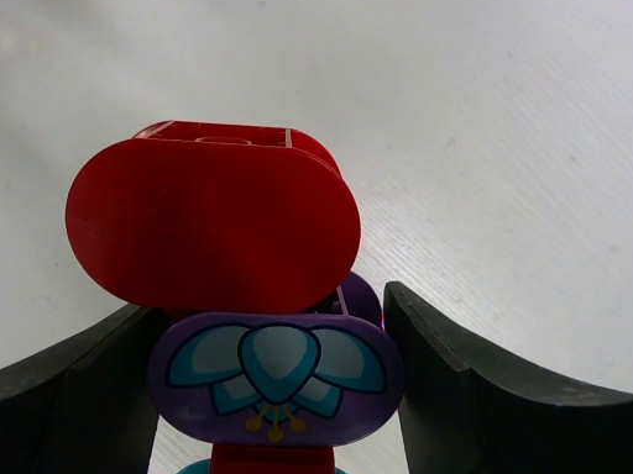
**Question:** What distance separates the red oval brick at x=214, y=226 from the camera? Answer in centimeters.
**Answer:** Looks like 10 cm.

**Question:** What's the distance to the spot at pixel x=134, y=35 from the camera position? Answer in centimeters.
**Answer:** 29 cm, roughly.

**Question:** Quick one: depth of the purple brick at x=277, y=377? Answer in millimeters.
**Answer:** Approximately 115 mm.

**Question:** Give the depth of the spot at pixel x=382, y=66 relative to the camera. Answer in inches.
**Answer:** That's 12 in.

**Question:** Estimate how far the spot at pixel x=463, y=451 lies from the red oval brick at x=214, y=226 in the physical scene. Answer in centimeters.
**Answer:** That's roughly 6 cm.

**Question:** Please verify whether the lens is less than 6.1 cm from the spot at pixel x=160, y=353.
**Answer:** No.

